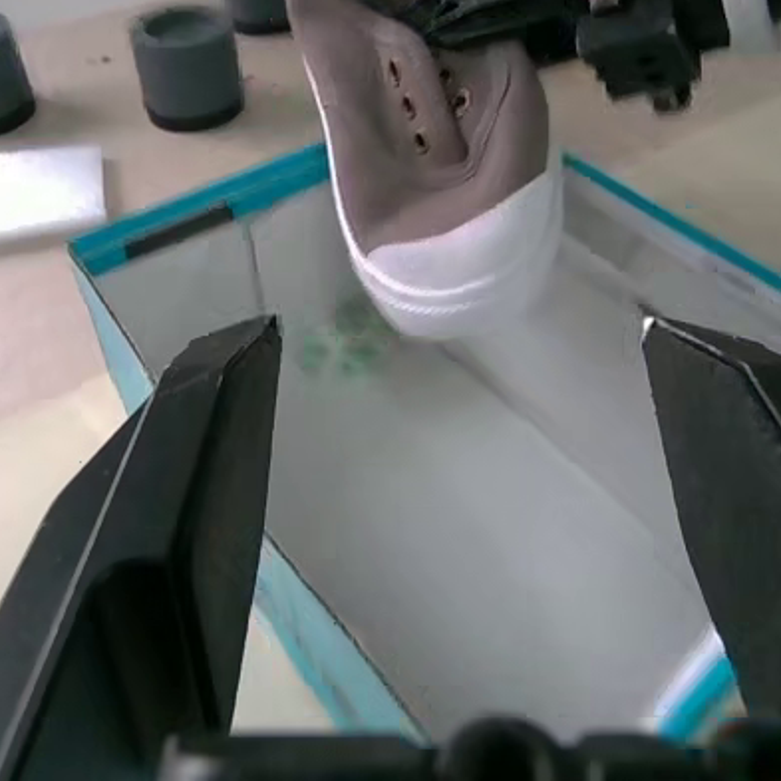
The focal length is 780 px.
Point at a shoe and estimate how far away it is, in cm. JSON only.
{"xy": [446, 169], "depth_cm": 24.8}
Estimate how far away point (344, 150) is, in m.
0.243
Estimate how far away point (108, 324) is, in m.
0.256
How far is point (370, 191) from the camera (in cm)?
24.3
